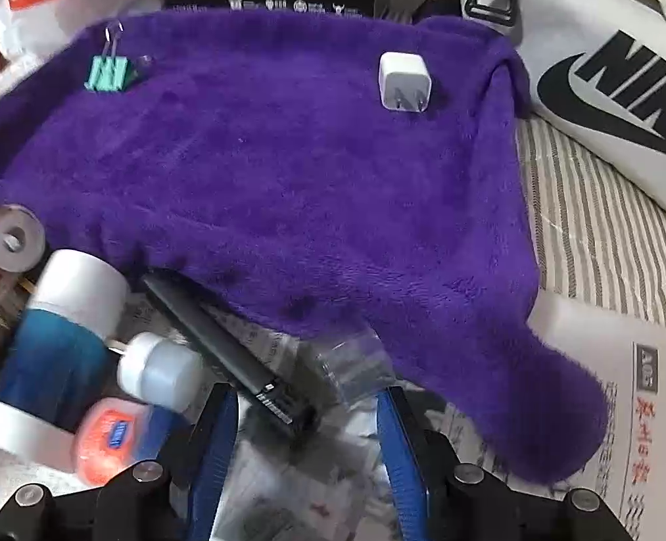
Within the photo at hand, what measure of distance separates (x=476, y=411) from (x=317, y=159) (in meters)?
0.136

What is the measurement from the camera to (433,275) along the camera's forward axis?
0.155 m

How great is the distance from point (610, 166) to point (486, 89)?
10.1cm

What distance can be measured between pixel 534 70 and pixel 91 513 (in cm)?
28.7

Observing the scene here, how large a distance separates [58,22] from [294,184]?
340 mm

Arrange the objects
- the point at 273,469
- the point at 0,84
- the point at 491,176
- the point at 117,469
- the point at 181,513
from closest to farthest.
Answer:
1. the point at 181,513
2. the point at 117,469
3. the point at 273,469
4. the point at 491,176
5. the point at 0,84

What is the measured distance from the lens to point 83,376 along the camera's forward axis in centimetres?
11.2

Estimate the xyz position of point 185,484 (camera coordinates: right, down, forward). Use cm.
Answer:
(-3.0, 4.4, 7.1)

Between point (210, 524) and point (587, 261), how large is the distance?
0.189 m

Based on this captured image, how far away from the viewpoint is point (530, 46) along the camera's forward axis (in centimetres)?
19.9

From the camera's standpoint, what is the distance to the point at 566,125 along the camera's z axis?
0.716 feet

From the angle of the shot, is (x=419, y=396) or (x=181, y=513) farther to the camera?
(x=419, y=396)

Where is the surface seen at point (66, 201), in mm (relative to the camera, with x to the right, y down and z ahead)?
(-104, -29, 133)

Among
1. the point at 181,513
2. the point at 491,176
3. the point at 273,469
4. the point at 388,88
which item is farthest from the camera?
the point at 388,88

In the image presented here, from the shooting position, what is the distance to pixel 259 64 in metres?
0.256

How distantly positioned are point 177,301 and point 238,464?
0.059 m

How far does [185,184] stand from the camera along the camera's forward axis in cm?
18.5

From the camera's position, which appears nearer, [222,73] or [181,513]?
[181,513]

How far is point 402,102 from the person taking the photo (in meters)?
0.218

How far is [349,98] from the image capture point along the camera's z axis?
0.747 ft

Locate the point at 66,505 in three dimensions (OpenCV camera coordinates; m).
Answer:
(-0.054, 0.048, 0.059)

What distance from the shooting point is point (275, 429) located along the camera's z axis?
0.415ft

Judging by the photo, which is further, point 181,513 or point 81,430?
point 81,430
